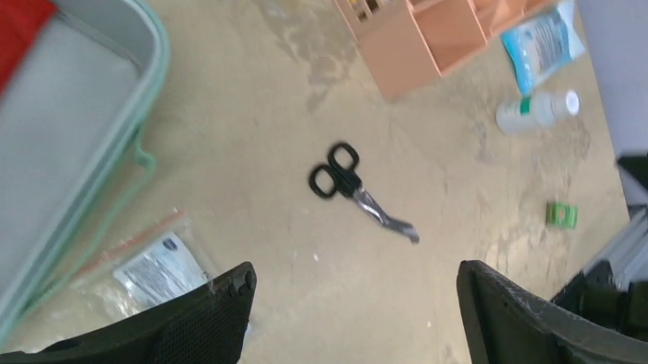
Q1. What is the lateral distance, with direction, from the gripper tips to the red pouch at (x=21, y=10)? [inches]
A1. Estimate: 8.6 in to the left.

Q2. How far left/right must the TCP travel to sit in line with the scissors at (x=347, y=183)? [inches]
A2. Best guess: 1.1 in to the left.

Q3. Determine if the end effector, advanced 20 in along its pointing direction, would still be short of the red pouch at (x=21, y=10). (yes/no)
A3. No

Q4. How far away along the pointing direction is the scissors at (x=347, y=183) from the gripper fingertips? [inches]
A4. About 7.9 in along the axis.

